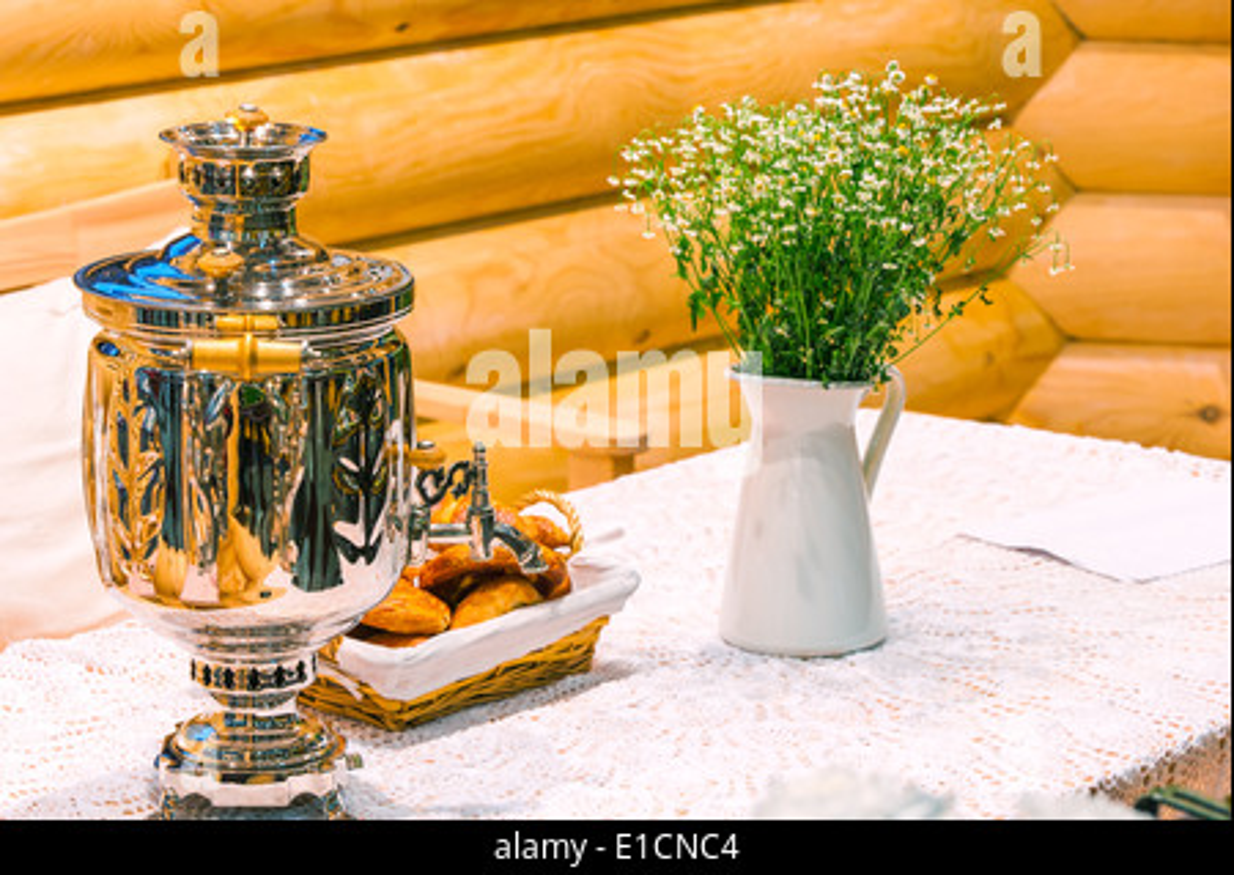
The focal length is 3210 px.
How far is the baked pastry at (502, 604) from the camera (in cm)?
235.4
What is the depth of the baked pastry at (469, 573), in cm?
237.6
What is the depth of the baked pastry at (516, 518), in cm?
244.3
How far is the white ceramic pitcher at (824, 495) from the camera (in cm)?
248.4
